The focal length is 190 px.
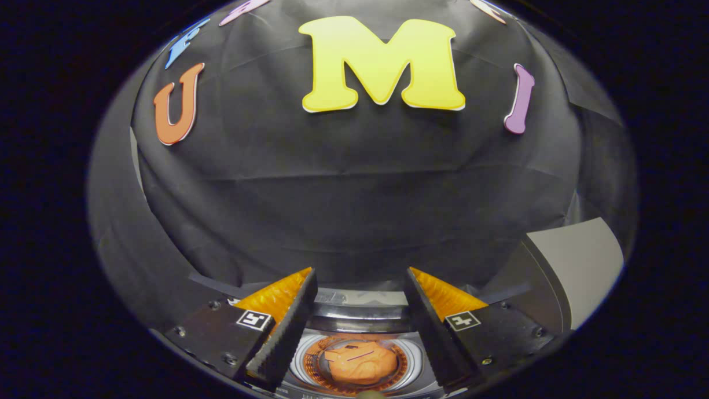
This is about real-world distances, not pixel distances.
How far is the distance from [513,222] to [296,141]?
86.0cm

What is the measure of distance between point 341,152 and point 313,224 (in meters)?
0.27

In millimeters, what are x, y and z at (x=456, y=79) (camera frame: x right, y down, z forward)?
(233, -324, 293)

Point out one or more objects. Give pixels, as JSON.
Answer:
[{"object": "washing machine", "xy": [359, 322]}]

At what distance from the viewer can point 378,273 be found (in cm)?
71.1

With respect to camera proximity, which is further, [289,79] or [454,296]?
[289,79]

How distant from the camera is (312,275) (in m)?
0.14

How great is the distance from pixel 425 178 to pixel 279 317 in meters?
0.46

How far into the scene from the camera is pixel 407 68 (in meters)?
0.29

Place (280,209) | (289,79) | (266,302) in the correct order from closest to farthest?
(266,302) < (289,79) < (280,209)

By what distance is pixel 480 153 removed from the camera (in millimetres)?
409

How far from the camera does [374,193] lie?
48.1cm

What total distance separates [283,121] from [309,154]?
4.48 inches

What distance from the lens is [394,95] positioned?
1.093 feet

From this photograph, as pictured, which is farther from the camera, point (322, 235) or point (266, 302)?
point (322, 235)

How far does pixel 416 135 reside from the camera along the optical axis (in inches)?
15.33

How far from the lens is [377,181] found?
0.46 m

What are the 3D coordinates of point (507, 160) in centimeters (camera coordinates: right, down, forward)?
(47.2, -13.9, 41.7)
